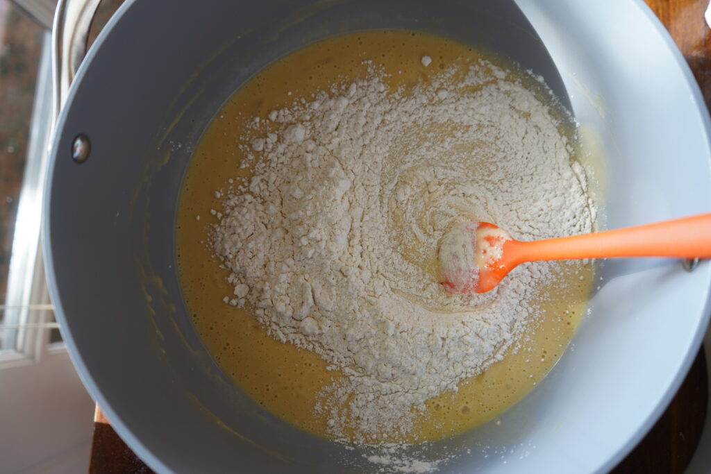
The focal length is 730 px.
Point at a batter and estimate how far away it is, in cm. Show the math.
Position in the image: (304, 367)
Edge pixels: (236, 94), (466, 430)
Size in the image = sqrt((466 - 236)^2 + (430 - 94)^2) = 407 px
Actual size ≈ 22.0 cm
Depth = focal length * actual size / size in the image = 730 * 22.0 / 407 = 39.5 cm
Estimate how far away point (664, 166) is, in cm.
34.1
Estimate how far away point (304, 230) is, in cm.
38.5
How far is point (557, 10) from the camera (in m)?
0.36
